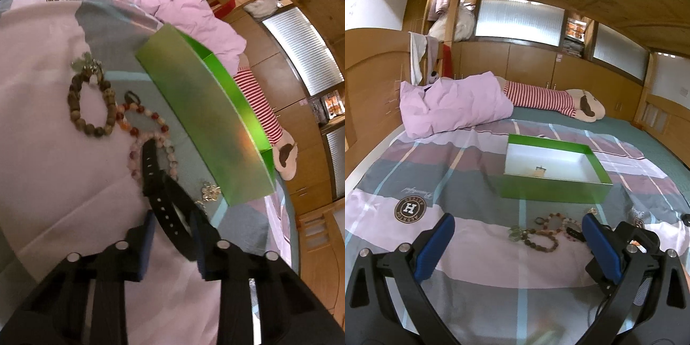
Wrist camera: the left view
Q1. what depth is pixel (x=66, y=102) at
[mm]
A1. About 98 mm from the camera.

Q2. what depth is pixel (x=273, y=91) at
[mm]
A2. About 912 mm from the camera.

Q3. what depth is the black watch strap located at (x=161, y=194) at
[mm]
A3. About 116 mm from the camera.

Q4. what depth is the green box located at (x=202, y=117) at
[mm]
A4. About 189 mm from the camera.

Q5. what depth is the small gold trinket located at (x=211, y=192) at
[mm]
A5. About 184 mm from the camera.

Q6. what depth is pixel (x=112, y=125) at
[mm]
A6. About 124 mm from the camera.

